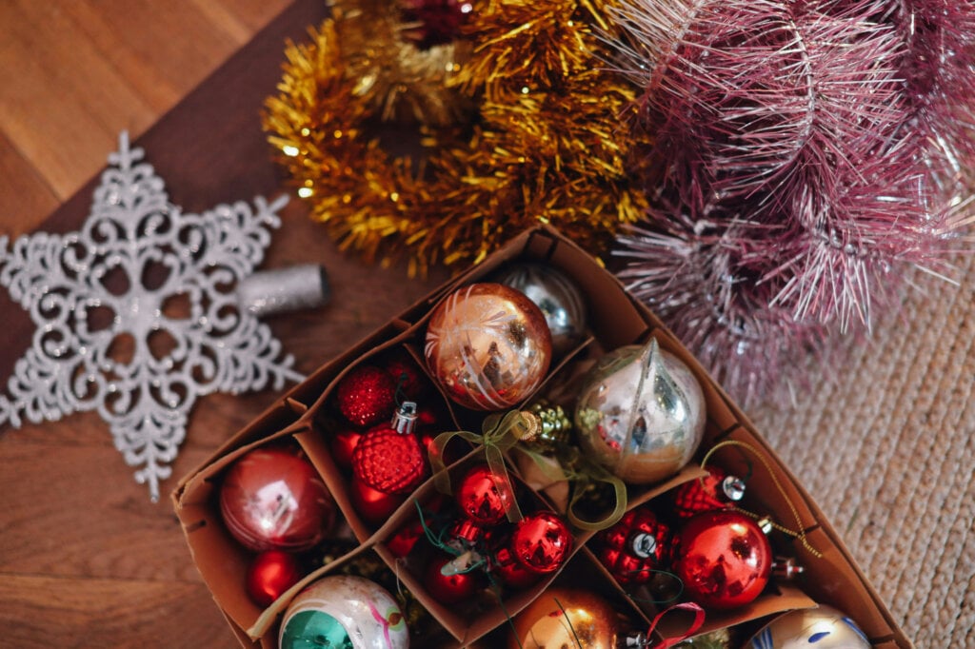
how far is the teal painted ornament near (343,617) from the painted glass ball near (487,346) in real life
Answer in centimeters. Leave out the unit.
15.1
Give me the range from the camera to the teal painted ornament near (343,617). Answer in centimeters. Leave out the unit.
44.9
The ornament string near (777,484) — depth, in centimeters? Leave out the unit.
48.0
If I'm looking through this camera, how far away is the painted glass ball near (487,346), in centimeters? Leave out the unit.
44.8
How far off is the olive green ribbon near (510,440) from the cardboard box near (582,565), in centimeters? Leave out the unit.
9.8
